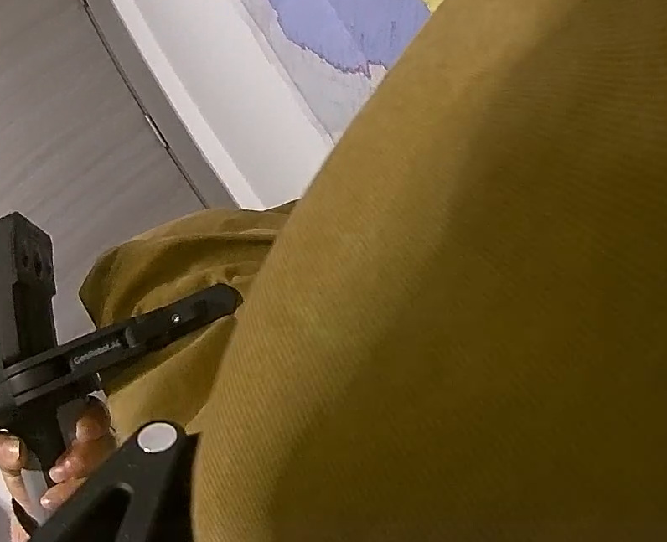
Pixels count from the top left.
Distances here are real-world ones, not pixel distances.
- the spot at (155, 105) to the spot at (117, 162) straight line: 0.19 m.
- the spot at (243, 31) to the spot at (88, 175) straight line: 0.87 m.
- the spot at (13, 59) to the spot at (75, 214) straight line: 0.48 m.
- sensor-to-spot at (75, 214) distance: 1.29 m.
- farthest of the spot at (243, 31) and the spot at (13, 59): The spot at (13, 59).
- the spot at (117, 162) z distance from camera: 1.33 m.
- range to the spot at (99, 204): 1.32 m.
